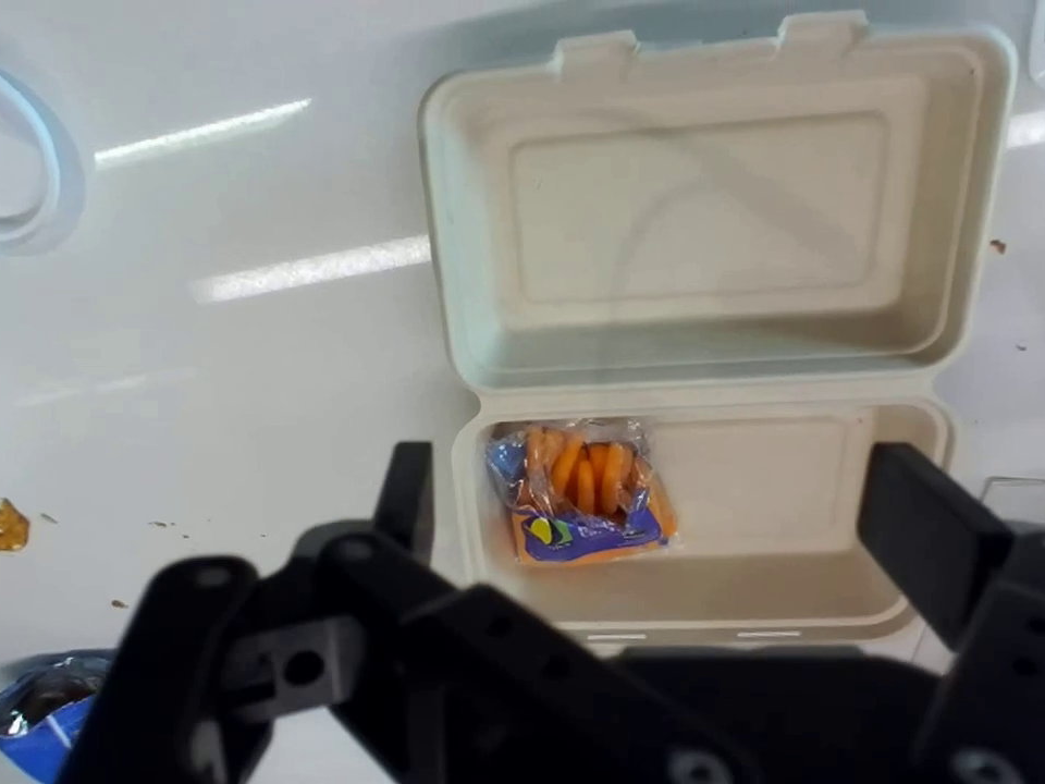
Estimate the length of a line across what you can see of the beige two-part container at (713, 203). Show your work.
Physical span ≈ 22.3 cm
Edges: (447, 332), (966, 325)
Span in pixels = √((966 - 447)² + (332 - 325)²) = 519 px
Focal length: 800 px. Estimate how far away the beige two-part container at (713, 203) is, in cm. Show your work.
Depth = focal length × physical span / span in pixels = 800 × 22.3 / 519 = 34.4 cm
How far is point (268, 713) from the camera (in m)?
0.114
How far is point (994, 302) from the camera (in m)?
0.377
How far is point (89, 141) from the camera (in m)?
0.373
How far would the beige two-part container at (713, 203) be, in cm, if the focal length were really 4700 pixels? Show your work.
Depth = focal length × physical span / span in pixels = 4700 × 22.3 / 519 = 201.9 cm
